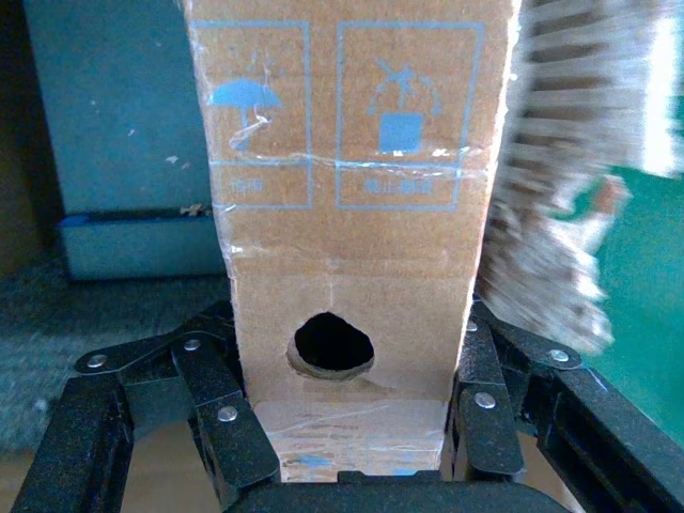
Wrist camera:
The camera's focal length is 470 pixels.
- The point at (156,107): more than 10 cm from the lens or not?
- yes
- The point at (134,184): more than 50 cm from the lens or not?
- no
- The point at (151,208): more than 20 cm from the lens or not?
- yes
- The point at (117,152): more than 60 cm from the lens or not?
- no
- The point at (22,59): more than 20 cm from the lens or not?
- yes
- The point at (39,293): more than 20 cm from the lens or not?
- yes
